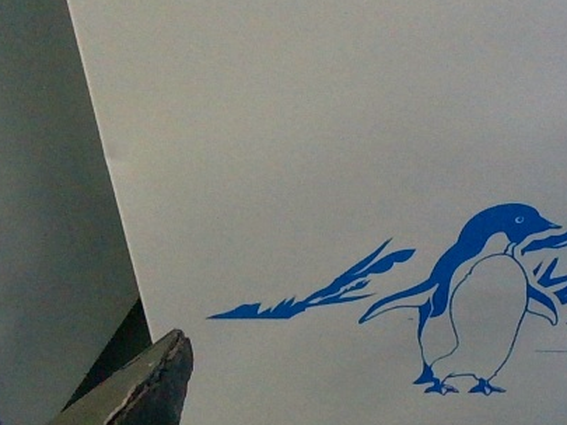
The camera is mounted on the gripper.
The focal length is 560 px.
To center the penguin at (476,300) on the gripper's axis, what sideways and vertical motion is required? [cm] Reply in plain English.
Move the gripper 5.1 cm right and 10.6 cm down.
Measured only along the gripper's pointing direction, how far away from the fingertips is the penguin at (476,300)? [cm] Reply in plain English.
16.0 cm forward.
